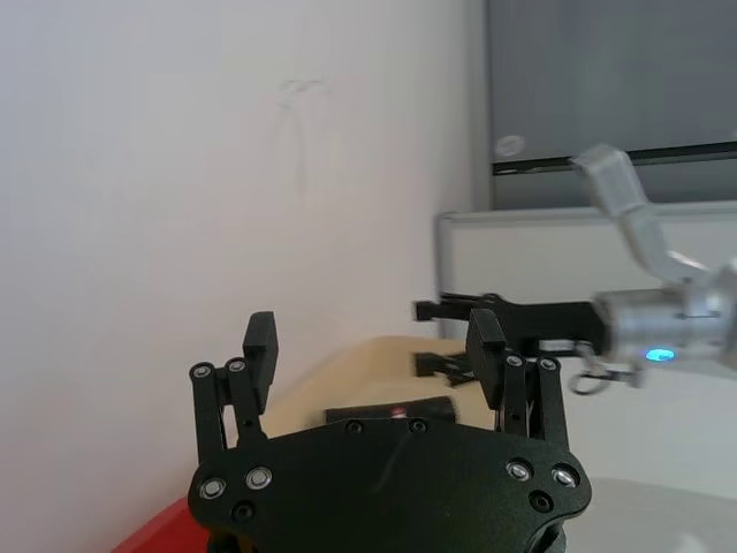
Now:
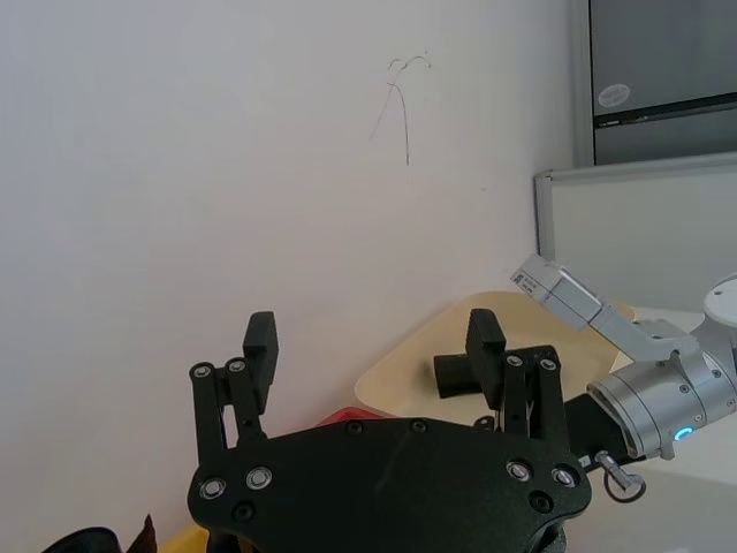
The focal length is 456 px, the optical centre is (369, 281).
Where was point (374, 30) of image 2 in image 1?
[268, 45]
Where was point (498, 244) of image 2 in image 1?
[398, 285]
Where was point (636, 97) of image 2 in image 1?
[529, 148]
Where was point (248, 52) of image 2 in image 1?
[98, 42]
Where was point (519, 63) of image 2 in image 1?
[424, 104]
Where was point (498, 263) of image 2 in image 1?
[398, 304]
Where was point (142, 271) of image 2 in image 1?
out of view
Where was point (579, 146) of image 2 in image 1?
[479, 191]
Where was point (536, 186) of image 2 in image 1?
[438, 227]
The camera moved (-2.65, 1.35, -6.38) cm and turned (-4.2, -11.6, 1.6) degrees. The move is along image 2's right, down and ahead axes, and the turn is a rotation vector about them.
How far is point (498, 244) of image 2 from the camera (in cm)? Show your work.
Same point in image 1: (398, 285)
Lens distortion: small
With the camera's turn undone = (398, 285) rotated by (4.2, 11.6, -1.6) degrees = (493, 249)
Disparity in x = 493 − 498 = -5 px, too small to triangulate
Depth ≈ 86.8 cm
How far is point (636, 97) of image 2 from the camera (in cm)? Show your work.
Same point in image 1: (529, 148)
Lens distortion: small
With the camera's turn undone = (529, 148) rotated by (4.2, 11.6, -1.6) degrees = (644, 89)
Disparity in x = 644 − 636 = 8 px, too small to triangulate
Depth ≈ 108.4 cm
